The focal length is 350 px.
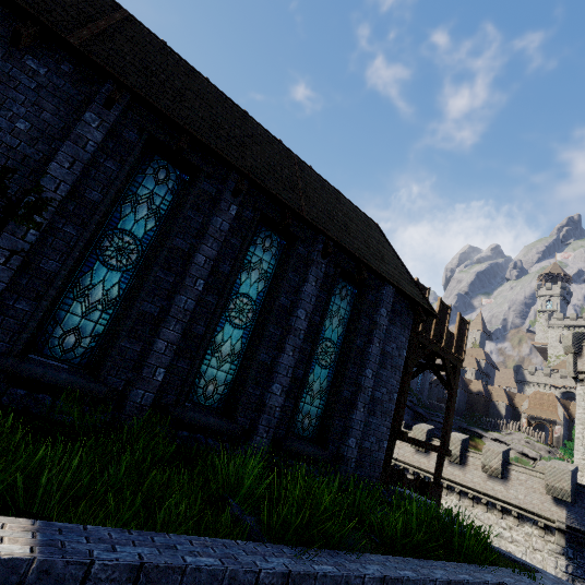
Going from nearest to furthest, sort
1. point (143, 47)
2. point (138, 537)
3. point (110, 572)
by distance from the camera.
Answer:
point (110, 572) → point (138, 537) → point (143, 47)

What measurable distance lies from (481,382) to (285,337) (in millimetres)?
78550

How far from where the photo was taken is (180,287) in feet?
23.6

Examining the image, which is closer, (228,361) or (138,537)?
(138,537)

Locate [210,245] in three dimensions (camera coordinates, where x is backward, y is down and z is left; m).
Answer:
(-7.60, -1.06, 1.83)

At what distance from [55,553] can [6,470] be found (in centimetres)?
184

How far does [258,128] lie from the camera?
1062 centimetres

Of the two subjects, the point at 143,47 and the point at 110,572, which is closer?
the point at 110,572

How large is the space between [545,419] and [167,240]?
7898cm

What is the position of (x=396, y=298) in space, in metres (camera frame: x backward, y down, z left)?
(-12.20, 0.17, -3.58)

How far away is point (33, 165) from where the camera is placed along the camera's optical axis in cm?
605

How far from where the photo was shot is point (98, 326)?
6624 mm

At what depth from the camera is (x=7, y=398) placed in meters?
5.42

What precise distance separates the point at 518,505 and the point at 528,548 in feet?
7.71

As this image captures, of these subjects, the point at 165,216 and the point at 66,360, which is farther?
the point at 165,216

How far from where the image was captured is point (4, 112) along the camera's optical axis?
19.1 ft

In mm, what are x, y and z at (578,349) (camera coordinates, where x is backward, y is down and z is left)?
(-32248, 5015, -25532)

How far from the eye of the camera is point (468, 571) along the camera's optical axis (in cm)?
585

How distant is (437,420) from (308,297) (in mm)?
64948

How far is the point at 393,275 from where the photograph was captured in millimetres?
11807

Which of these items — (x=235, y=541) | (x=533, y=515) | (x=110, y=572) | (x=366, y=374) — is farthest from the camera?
(x=533, y=515)

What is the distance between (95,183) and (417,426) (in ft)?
107

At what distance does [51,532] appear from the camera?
2639 millimetres
